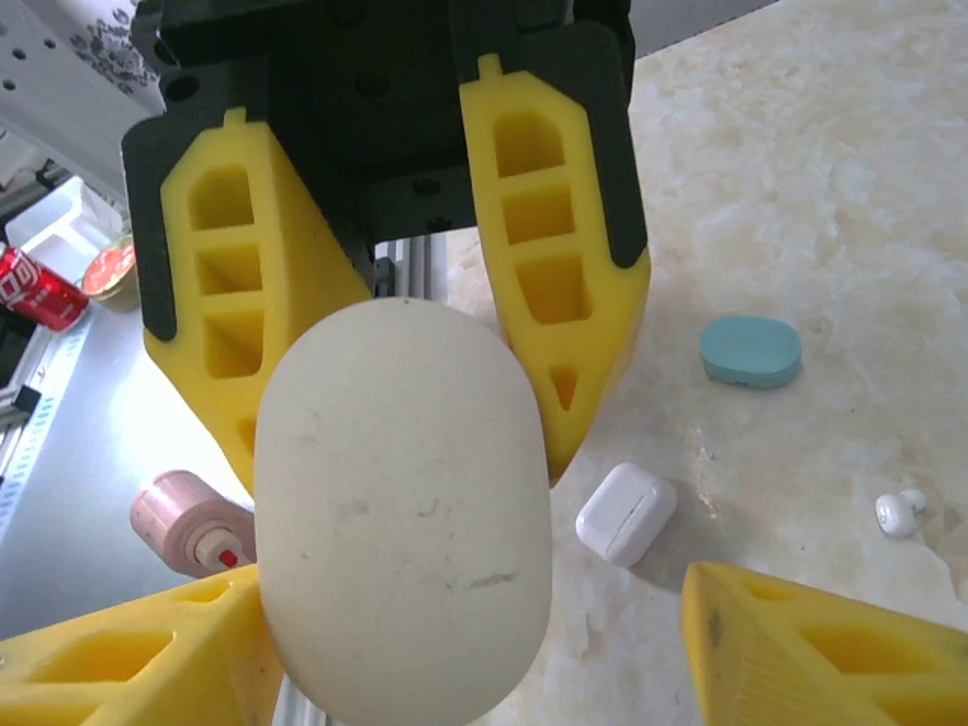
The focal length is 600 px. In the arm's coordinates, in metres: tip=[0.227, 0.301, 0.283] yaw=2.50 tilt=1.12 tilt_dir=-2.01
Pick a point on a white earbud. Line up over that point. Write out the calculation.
White earbud: at (899, 510)
Spot straight below the gripper: (488, 594)
Gap right in the picture: about 0.123 m
Gap up in the picture: about 0.092 m
Picture right, in the arm's axes = (cos(yaw), sin(yaw)) = (cos(2.50), sin(2.50)) = (-0.801, 0.598)
Picture up, in the arm's axes = (-sin(yaw), cos(yaw)) = (-0.598, -0.801)
Move = gap right * picture right + gap up * picture up = 0.123 * (-0.801, 0.598) + 0.092 * (-0.598, -0.801) = (-0.154, 0.000) m
Target = tip + move = (0.227, 0.301) + (-0.154, 0.000) = (0.073, 0.301) m
Length of the move = sqrt((-0.154)^2 + 0.000^2) = 0.154 m
Lined up before moving (within 0.02 m)? 0.154 >= 0.02, so no
